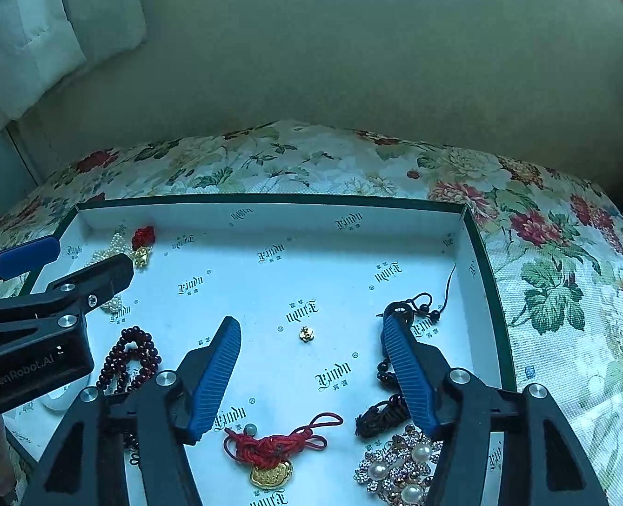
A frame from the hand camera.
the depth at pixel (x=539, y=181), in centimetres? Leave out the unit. 27
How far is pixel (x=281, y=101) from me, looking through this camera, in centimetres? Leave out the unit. 35
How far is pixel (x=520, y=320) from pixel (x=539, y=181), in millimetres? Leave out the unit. 233
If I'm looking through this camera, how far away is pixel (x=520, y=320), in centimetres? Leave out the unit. 15
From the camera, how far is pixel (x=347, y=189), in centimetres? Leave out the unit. 24
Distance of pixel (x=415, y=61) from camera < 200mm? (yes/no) No
